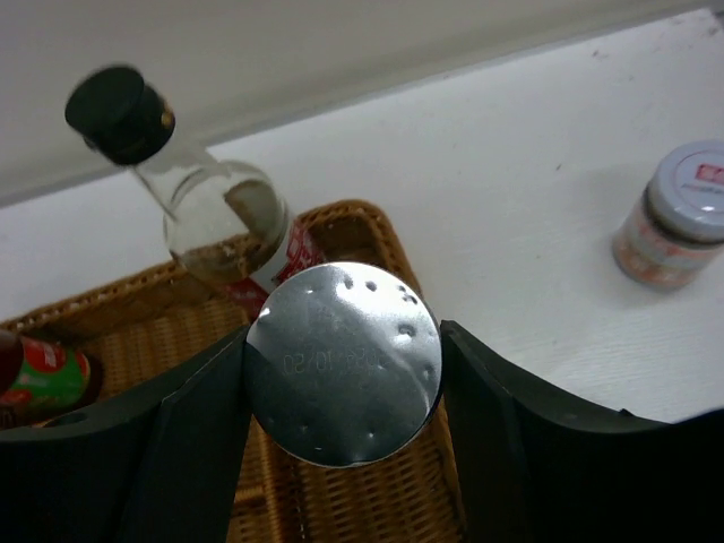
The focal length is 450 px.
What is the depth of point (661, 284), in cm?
32.3
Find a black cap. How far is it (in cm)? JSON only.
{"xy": [119, 113], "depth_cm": 15.0}
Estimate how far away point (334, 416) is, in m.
0.12
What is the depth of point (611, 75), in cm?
42.1
